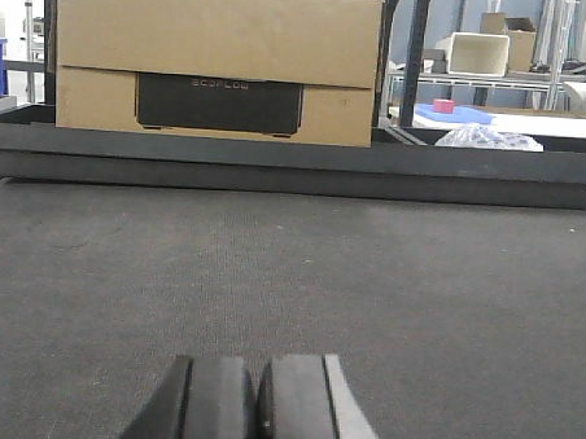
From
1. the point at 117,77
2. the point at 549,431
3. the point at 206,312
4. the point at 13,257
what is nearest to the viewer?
the point at 549,431

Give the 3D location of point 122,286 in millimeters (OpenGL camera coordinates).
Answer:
(-151, -60, -560)

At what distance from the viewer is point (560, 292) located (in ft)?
2.126

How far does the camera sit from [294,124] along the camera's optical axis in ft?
3.003

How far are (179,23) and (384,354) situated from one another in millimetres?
569

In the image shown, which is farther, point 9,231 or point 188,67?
point 188,67

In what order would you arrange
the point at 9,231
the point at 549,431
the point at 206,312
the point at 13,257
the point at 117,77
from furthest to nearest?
the point at 117,77 → the point at 9,231 → the point at 13,257 → the point at 206,312 → the point at 549,431

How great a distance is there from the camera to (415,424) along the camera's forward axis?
0.407 meters

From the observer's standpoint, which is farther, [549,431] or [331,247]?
[331,247]

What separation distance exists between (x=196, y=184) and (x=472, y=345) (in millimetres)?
490

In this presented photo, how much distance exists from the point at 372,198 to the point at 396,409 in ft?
1.764

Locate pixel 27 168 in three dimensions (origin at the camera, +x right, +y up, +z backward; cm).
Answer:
(-36.2, 6.9, -85.3)

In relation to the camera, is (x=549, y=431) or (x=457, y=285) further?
(x=457, y=285)

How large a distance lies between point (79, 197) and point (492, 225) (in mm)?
535

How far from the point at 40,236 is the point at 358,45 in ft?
1.650

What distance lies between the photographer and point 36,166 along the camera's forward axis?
2.802 ft

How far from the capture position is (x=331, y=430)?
0.293ft

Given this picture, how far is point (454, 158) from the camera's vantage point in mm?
933

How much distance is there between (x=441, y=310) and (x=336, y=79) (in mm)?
436

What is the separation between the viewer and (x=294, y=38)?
0.889 meters

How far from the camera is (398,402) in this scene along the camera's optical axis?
428mm

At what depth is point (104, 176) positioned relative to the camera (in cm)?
87.3

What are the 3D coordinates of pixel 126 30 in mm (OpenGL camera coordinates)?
(-225, 256, -853)
